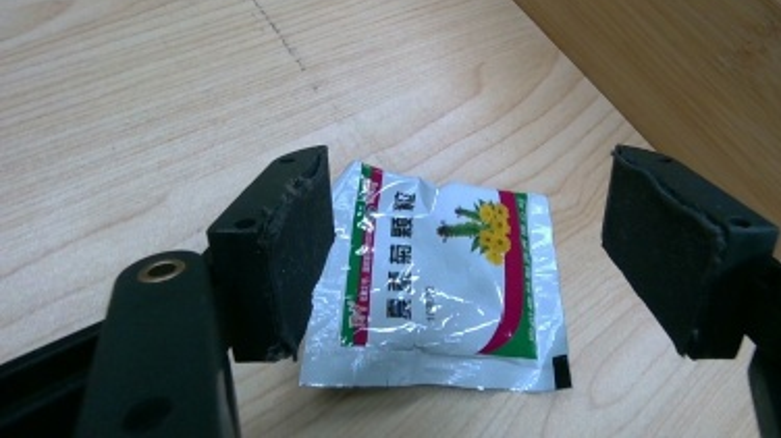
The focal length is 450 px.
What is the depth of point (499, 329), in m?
0.139
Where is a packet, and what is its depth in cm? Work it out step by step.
Position in the image: (439, 306)
Endpoints: (436, 382), (441, 187)
Apparent span = sqrt((441 - 436)**2 + (382 - 187)**2) = 195 px
Real span ~ 6.0 cm
Depth = focal length * real span / apparent span = 450 * 6.0 / 195 = 13.8 cm
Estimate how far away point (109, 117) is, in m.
0.151
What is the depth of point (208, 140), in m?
0.156
